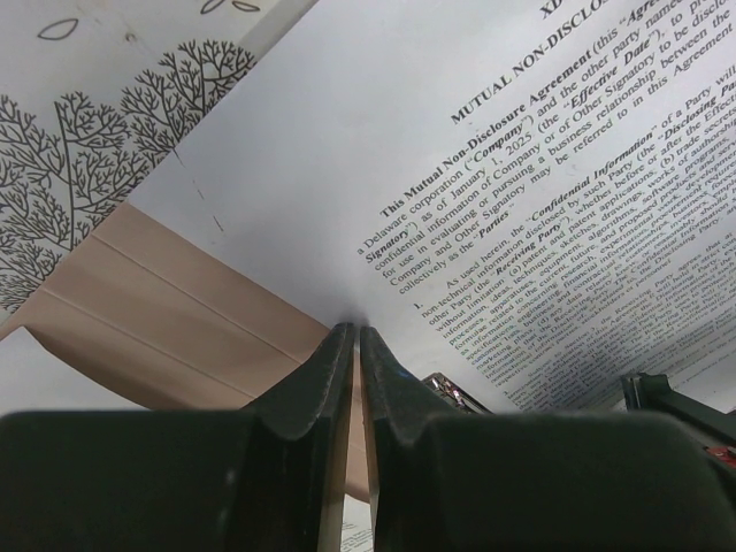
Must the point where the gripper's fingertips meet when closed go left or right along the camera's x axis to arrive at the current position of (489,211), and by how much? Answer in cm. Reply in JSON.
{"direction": "right", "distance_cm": 4.1}

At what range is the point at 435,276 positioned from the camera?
145mm

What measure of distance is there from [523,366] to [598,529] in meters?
0.166

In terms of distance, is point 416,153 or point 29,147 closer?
point 29,147

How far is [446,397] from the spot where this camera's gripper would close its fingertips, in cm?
5.7

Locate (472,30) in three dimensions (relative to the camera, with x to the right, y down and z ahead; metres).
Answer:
(0.026, -0.057, 0.102)

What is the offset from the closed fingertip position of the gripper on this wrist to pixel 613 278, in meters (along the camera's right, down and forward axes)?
(0.096, -0.019, 0.018)

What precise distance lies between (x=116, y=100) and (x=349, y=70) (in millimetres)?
50

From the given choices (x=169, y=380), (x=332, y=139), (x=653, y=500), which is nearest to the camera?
(x=653, y=500)

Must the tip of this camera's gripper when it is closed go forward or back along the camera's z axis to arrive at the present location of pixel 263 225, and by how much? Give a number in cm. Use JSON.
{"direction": "back", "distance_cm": 3.0}

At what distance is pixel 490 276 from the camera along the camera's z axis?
15.1 cm

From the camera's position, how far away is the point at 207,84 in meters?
0.096

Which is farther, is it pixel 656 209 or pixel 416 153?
pixel 656 209

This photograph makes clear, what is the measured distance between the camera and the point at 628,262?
0.538 ft

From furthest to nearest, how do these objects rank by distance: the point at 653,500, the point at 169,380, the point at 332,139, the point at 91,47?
1. the point at 169,380
2. the point at 332,139
3. the point at 91,47
4. the point at 653,500

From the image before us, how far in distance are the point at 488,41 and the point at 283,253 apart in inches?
2.90

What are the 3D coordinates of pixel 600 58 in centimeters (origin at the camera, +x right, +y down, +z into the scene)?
(6.2, -5.7, 11.4)

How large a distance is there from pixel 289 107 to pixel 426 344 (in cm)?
9.5

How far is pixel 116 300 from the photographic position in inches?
4.79

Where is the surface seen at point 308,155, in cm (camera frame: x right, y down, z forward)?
(-1.2, -3.1, 11.1)

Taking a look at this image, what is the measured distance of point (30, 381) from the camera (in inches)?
5.15

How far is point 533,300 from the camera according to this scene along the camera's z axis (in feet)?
0.537

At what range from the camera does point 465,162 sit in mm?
124

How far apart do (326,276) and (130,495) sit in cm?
10.7

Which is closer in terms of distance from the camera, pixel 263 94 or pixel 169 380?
pixel 263 94

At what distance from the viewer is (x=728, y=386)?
23.2 centimetres
